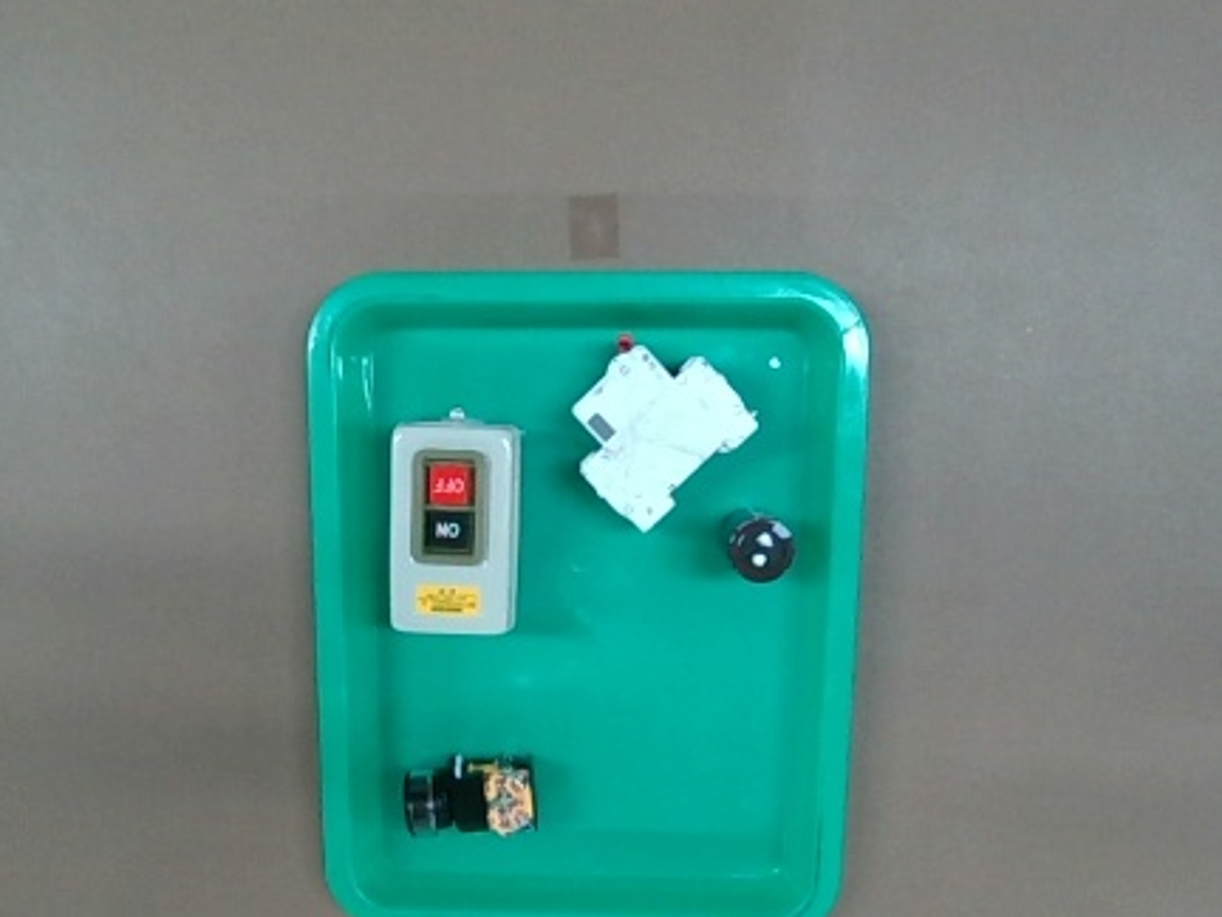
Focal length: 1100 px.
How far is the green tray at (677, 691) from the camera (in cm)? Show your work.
True size: about 26.0 cm
Edge pixels: (318, 607), (855, 607)
Size in pixels = 855 - 318 = 537 px
Depth = focal length * true size / size in pixels = 1100 * 26.0 / 537 = 53.3 cm
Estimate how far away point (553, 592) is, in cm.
56.0
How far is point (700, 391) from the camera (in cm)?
50.4
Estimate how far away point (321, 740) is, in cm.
55.5
